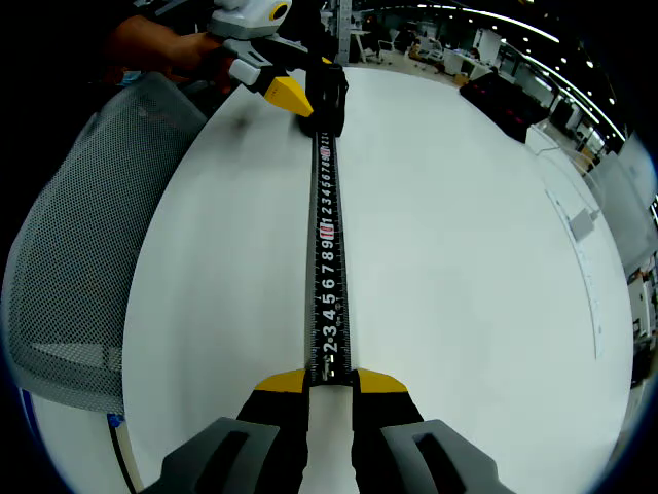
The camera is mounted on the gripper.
The blade near (326, 267) sits 5.4 inches from the camera.
In this image, the depth of the case near (329, 94) is roughly 7.5 inches.
Depth comparison of the spot at (325, 192) and the spot at (322, 283): the farther is the spot at (325, 192).
From where the picture was taken, the spot at (344, 427) is about 4.3 inches away.
The z-distance from the camera to the spot at (269, 365) is 5.0 inches.
Depth-wise, of the spot at (318, 435) and the spot at (401, 86), the nearer is the spot at (318, 435).
The camera sees the spot at (224, 149) at a depth of 8.5 inches.
